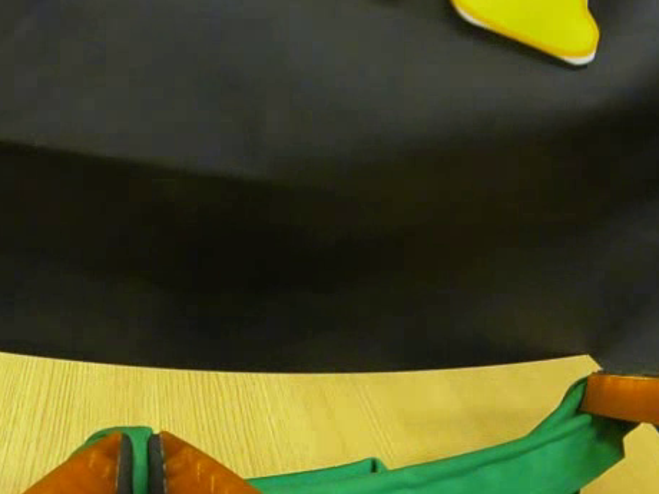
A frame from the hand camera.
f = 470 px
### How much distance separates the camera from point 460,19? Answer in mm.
289mm.

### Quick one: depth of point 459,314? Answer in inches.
18in.

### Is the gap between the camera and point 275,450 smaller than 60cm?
Yep.

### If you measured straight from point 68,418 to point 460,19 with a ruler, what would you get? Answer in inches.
16in.

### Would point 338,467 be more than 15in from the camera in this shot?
Nope.

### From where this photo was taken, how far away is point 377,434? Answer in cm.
34cm.

